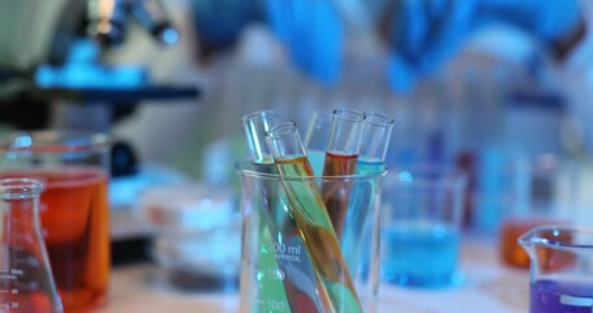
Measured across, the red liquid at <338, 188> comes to 1.5 cm.
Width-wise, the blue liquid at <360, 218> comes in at 1.3 cm.
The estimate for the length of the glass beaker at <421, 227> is 8.3 cm.
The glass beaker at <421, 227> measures 5.5 cm across.
